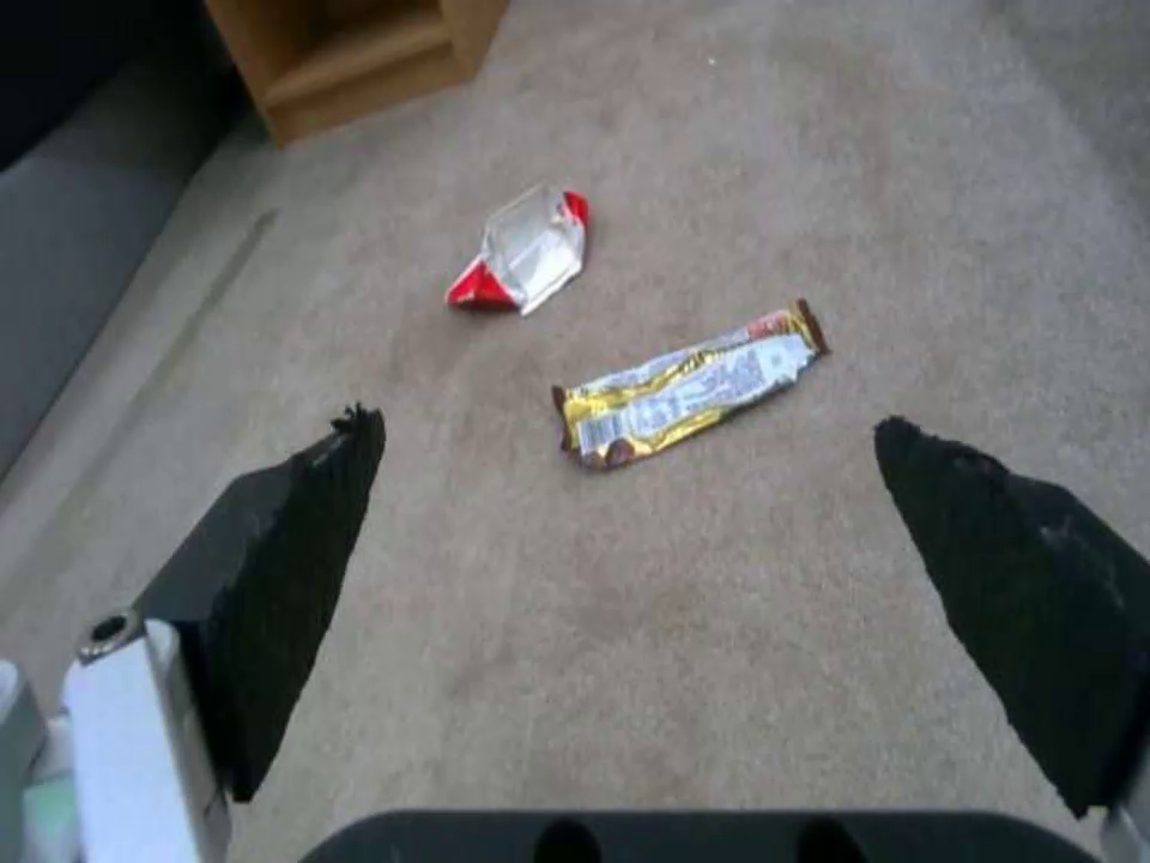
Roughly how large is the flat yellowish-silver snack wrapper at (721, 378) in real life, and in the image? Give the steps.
Real span ≈ 20.2 cm
Opposite edges: (562, 436), (825, 342)
Span in the image = √((825 - 562)² + (436 - 342)²) = 279 px
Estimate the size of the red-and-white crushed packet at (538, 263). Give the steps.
Real span ≈ 8.9 cm
Opposite edges: (484, 233), (571, 281)
Span in the image = √((571 - 484)² + (281 - 233)²) = 99 px
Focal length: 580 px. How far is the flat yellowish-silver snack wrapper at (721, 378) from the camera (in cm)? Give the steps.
Distance from the camera = focal length × real span / span in the image = 580 × 20.2 / 279 = 42.0 cm
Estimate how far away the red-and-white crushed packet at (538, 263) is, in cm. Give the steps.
Distance from the camera = focal length × real span / span in the image = 580 × 8.9 / 99 = 52.1 cm
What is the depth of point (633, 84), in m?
0.77
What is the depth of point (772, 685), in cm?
31.4
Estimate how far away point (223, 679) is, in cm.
7.2
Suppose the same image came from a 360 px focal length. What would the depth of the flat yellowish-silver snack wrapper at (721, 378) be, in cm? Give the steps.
Distance from the camera = focal length × real span / span in the image = 360 × 20.2 / 279 = 26.1 cm
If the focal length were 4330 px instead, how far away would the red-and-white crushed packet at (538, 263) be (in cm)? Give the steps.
Distance from the camera = focal length × real span / span in the image = 4330 × 8.9 / 99 = 389.3 cm
